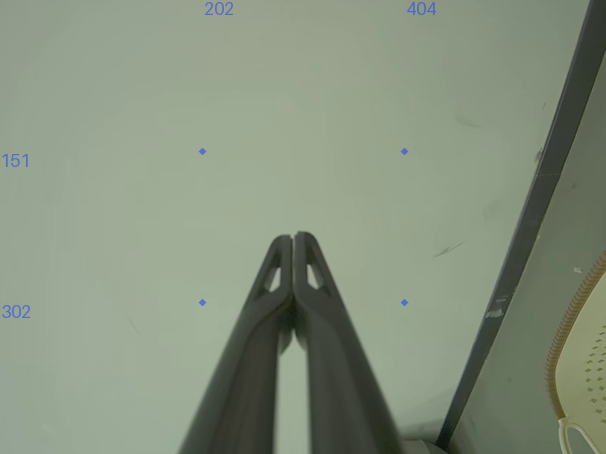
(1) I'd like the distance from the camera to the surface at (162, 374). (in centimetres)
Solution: 79.8
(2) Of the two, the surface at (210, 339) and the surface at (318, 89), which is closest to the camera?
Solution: surface at (318, 89)
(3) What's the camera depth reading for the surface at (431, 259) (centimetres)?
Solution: 71.5
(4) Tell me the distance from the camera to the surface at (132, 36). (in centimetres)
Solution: 41.6
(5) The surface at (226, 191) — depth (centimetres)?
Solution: 55.8
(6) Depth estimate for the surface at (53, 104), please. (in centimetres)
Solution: 44.2
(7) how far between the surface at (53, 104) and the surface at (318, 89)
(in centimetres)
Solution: 34.6
